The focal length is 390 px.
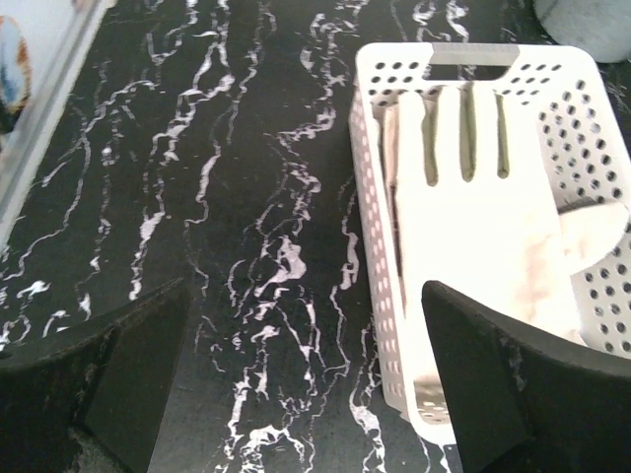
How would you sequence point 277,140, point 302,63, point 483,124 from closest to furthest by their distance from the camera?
point 483,124, point 277,140, point 302,63

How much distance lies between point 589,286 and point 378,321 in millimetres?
193

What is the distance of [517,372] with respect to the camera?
3.26 inches

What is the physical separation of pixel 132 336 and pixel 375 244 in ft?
0.750

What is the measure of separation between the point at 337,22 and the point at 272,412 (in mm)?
399

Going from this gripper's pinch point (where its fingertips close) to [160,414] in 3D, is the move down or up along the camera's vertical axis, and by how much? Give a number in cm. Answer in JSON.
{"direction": "down", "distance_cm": 3.7}

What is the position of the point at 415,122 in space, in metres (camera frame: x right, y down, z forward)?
(0.092, -0.100, 0.328)

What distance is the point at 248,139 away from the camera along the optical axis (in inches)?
14.51

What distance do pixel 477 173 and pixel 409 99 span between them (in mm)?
87

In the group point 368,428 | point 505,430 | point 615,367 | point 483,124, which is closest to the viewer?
point 615,367

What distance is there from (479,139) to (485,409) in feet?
0.952

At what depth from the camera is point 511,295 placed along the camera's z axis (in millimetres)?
296

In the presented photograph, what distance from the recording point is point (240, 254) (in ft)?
1.098

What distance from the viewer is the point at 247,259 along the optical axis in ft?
1.097

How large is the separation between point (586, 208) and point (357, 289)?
0.644 ft

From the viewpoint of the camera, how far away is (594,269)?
32.9 cm

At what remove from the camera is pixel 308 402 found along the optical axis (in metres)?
0.305

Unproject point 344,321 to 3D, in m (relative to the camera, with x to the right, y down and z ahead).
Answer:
(0.031, 0.069, 0.327)

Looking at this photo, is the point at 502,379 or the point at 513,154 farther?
the point at 513,154

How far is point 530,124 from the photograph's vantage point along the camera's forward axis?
0.346 m

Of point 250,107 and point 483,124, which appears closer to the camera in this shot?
point 483,124

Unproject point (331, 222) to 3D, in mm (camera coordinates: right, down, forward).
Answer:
(22, -16, 352)

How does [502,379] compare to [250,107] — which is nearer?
[502,379]

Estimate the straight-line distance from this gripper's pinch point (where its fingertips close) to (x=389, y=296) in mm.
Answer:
140

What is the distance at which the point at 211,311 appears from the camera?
0.318m

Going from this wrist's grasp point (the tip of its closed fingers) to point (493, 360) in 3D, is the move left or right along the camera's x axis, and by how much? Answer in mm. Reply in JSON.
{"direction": "right", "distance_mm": 46}

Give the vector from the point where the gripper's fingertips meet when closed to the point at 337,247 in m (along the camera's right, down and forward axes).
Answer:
(0.027, -0.012, 0.196)
